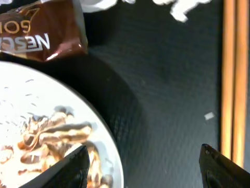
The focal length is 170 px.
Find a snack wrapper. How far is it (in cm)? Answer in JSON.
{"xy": [25, 38], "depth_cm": 11.3}
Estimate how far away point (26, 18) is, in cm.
11.2
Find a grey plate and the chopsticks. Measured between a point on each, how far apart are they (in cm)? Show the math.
Grey plate: at (10, 104), depth: about 15.4 cm
Chopsticks: at (235, 78), depth: about 12.6 cm
Gap across the image: about 19.3 cm
Depth gap = 15.4 - 12.6 = 2.8 cm
Straight-line distance = sqrt(gap across the image^2 + depth gap^2) = sqrt(19.3^2 + 2.8^2) = 19.5 cm
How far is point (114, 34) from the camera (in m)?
0.130
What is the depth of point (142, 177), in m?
0.161
